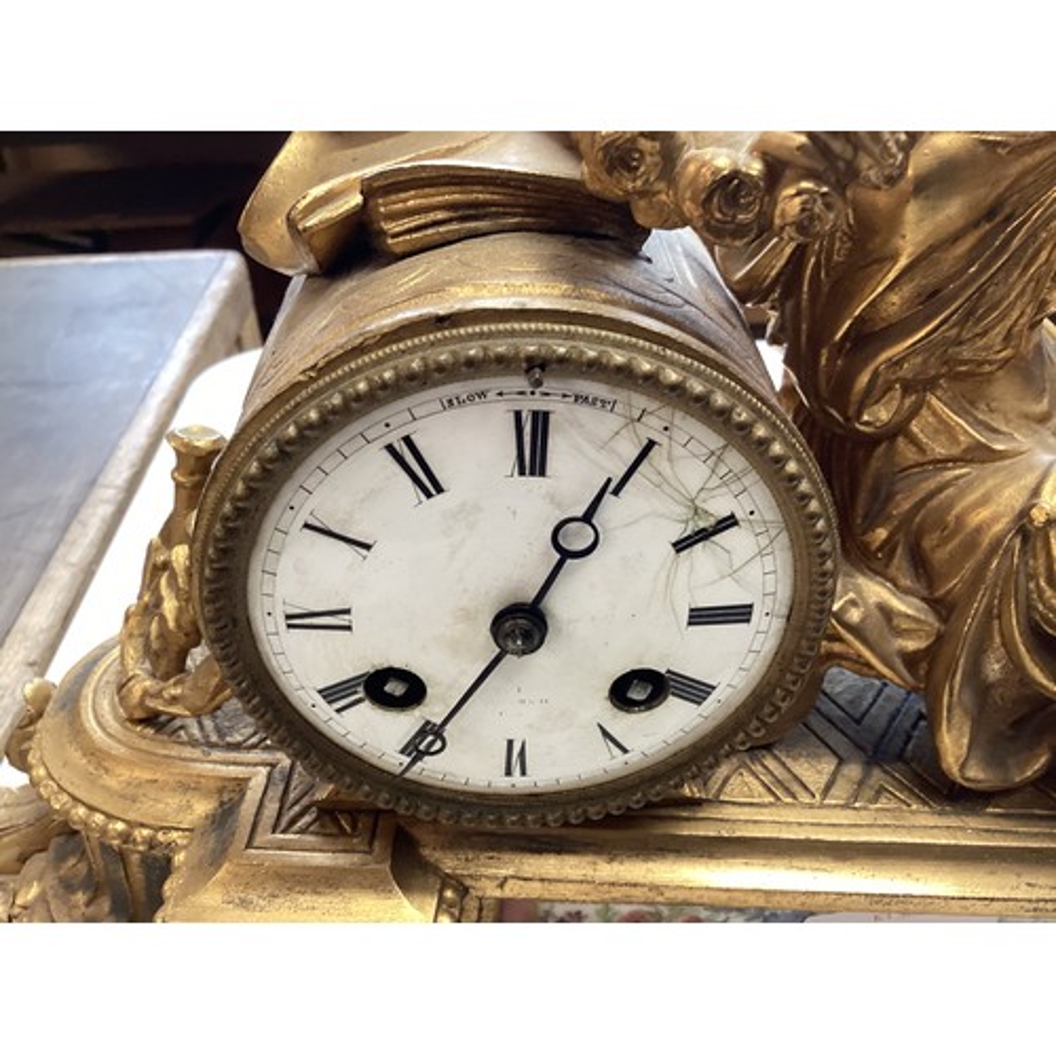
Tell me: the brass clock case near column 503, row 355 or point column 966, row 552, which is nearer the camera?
brass clock case near column 503, row 355
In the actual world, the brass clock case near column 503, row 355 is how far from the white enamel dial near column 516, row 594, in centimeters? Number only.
4.4
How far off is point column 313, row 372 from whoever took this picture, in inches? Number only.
11.1
